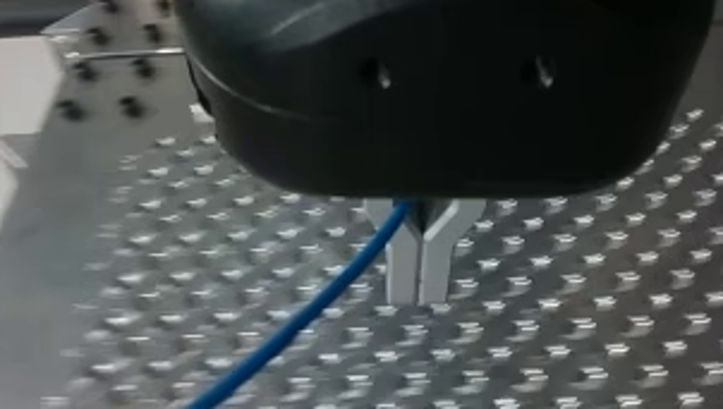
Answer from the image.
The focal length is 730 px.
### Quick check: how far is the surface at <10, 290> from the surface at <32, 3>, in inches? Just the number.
10.7

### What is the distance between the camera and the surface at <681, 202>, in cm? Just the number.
29.6

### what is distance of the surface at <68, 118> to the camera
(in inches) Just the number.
14.0

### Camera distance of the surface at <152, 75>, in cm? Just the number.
37.5

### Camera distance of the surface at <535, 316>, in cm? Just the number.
26.2

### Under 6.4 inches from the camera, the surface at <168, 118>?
no

